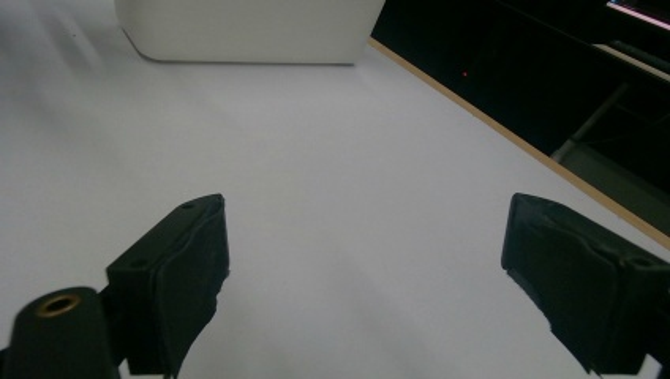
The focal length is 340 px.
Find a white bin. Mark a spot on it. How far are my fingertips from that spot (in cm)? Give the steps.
Where the fingertips would meet: pixel (361, 209), depth ≈ 11.2 cm
White bin: pixel (193, 30), depth ≈ 29.9 cm
Ahead = object depth - fingertip depth = 29.9 - 11.2 = 18.7 cm
Right of the fingertips ≈ -13.2 cm
Down from the fingertips ≈ -14.5 cm
Total distance = √(ahead² + right² + down²) = √(18.7² + (-13.2)² + (-14.5)²) = 27.1 cm
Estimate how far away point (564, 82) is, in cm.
150.8
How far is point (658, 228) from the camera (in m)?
1.413
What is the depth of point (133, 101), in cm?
25.2
